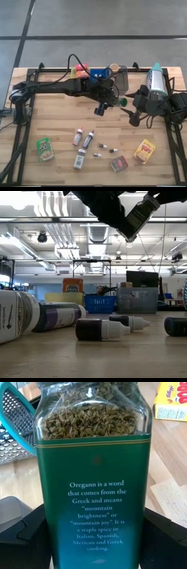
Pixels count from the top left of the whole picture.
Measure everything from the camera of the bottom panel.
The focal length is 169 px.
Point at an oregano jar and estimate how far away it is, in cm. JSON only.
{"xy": [93, 471], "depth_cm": 6.4}
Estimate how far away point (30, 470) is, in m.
0.400
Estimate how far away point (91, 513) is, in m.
0.069
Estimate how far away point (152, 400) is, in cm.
37.2
